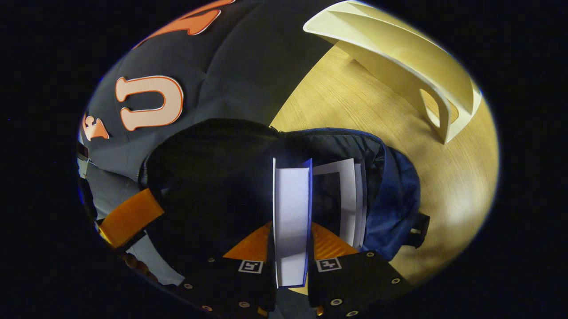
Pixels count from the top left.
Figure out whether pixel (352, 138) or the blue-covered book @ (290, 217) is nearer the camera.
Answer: blue-covered book @ (290, 217)
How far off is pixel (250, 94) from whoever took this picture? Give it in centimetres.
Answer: 45.4
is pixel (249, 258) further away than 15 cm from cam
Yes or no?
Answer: No.
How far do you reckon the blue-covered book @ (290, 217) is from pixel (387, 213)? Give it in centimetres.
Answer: 14.5
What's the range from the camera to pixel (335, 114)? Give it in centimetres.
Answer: 30.9
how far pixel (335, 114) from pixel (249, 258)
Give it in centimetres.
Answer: 34.7
